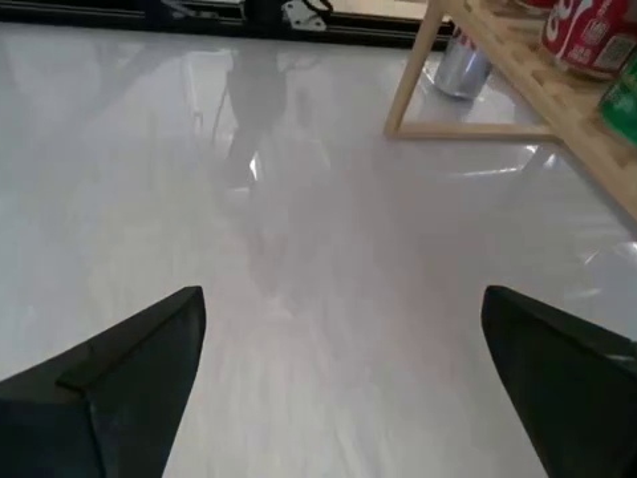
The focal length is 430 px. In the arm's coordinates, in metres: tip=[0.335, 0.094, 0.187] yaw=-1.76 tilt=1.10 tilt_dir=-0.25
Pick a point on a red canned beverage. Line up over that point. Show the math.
Red canned beverage: at (596, 31)
Going straight down, the gripper lands: below the image
Offset right in the image ≈ 0.171 m
Offset up in the image ≈ 0.217 m
Image right, in the arm's axes = (cos(yaw), sin(yaw)) = (cos(-1.76), sin(-1.76)) = (-0.188, -0.982)
Image up, in the arm's axes = (-sin(yaw), cos(yaw)) = (0.982, -0.188)
Move = offset right * image right + offset up * image up = 0.171 * (-0.188, -0.982) + 0.217 * (0.982, -0.188) = (0.181, -0.209) m
New position = tip + move = (0.335, 0.094) + (0.181, -0.209) = (0.516, -0.115) m
Length of the move = sqrt(0.181^2 + (-0.209)^2) = 0.276 m
Lined up before moving (within 0.02 m)? 0.276 >= 0.02, so no
